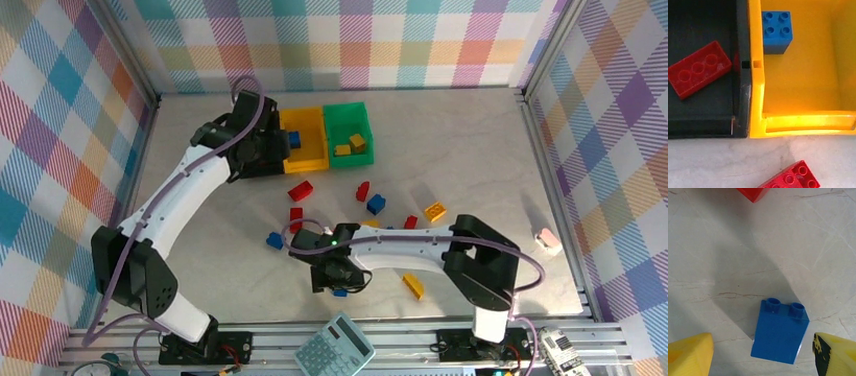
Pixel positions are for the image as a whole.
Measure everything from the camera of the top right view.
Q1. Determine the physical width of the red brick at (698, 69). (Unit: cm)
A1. around 3.5 cm

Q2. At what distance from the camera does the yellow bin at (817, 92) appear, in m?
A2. around 0.317 m

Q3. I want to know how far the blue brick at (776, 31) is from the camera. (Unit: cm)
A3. around 28.6 cm

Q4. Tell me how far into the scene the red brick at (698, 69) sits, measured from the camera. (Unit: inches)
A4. around 11.6 in

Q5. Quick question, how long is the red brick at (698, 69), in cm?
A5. around 6.5 cm

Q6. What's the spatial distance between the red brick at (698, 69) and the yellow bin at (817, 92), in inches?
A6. around 5.3 in

